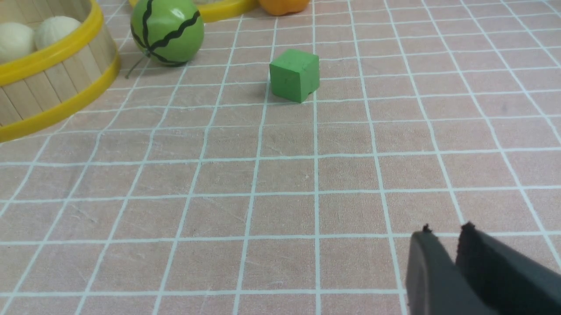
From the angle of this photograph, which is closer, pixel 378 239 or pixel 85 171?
pixel 378 239

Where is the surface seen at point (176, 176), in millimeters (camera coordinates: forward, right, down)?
(325, -85, 10)

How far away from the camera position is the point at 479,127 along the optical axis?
33.3cm

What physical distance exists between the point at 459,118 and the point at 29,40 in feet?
1.40

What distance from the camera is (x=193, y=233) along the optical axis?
28.0 cm

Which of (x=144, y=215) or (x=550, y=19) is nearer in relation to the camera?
(x=144, y=215)

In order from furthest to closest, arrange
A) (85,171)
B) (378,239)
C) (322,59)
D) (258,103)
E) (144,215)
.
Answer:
(322,59) → (258,103) → (85,171) → (144,215) → (378,239)

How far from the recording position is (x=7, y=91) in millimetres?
361

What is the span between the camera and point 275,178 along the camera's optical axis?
31.2 cm

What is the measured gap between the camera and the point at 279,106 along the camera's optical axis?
0.38 m

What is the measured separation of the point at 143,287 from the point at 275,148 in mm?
150

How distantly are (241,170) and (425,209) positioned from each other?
0.14 meters

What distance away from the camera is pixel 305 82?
14.80 inches

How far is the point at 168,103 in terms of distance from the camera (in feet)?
1.33

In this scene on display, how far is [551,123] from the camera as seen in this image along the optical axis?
12.90 inches

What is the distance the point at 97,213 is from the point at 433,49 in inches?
14.53

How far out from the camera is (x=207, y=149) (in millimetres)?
346

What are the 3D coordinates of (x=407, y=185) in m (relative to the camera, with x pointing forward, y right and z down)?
(0.293, 0.094, 0.016)

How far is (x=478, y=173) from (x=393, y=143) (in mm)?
67

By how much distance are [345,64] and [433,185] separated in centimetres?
18.8

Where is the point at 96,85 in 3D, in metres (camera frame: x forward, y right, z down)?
(0.421, -0.195, -0.083)

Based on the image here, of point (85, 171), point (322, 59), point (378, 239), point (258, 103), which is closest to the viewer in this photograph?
point (378, 239)

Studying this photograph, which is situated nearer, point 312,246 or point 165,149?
point 312,246
